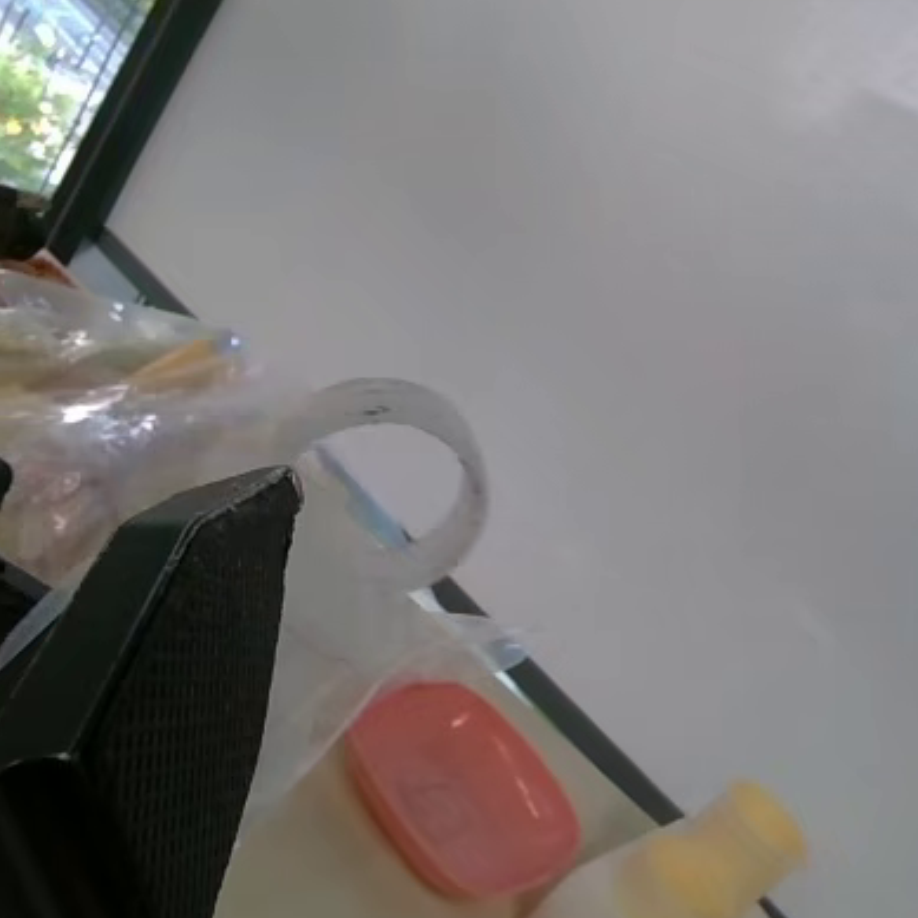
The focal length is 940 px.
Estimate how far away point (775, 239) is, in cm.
64.4
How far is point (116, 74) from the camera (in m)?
0.86
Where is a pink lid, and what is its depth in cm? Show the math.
Pixel: (456, 784)
Edges: (392, 689), (524, 888)
Span in the image = sqrt((524 - 392)^2 + (888 - 689)^2) = 239 px
Physical span ≈ 12.8 cm
Distance = focal length * physical span / span in the image = 940 * 12.8 / 239 = 50.3 cm
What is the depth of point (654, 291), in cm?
67.9
